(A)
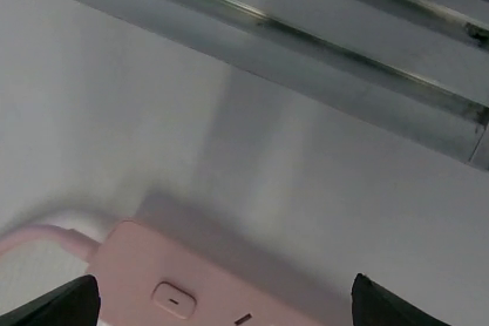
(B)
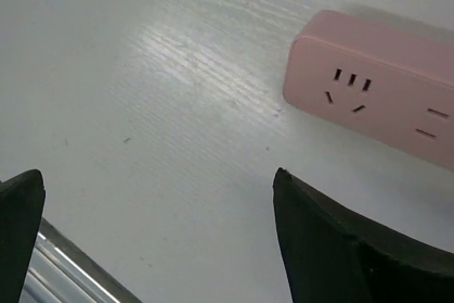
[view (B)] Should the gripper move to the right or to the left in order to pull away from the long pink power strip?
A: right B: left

B

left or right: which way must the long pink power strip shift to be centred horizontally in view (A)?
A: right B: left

A

